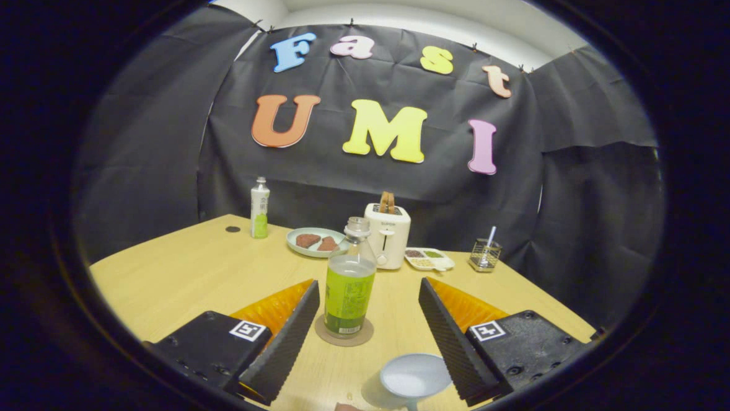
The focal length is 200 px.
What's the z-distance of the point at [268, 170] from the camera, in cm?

The depth is 78.9 centimeters.

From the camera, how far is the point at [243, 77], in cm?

I'd estimate 67.8 centimeters.

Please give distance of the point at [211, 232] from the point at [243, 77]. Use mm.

I'd say 909 millimeters.

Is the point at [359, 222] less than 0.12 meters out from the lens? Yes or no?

no

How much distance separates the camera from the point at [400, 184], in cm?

83.0 centimeters from the camera.

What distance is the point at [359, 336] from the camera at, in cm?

Around 24.8 centimeters.

